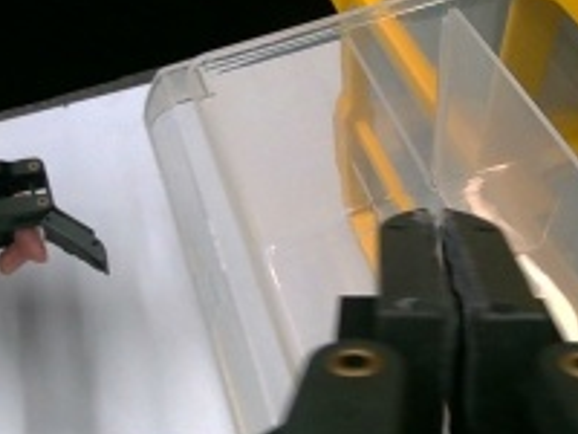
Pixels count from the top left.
Operator: What's the camera's distance to pixel column 434, row 39?
Robot: 163 millimetres.
Operator: What's the camera's distance to pixel column 544, row 409?
Robot: 63 millimetres.
Operator: What's the camera's distance to pixel column 550, row 96?
Robot: 205 millimetres.
Operator: What's the camera's distance to pixel column 541, row 128?
Robot: 128 millimetres.
